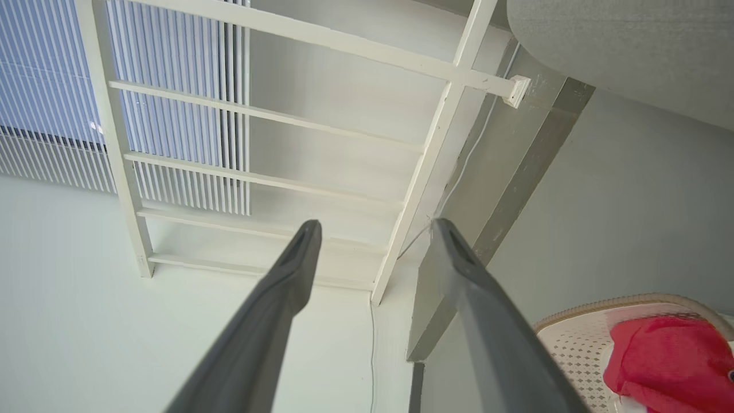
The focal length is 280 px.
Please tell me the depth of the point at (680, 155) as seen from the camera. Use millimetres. I'd estimate 391 millimetres.
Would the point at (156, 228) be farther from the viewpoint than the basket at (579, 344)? yes
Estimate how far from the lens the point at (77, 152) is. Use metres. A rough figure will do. Somewhere near 0.99 metres.
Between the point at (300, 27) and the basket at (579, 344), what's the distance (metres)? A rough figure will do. I get 0.78 metres.
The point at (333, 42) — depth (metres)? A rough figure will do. Roughly 0.62 metres.
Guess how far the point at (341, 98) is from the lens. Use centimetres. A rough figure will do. That's 92 centimetres.
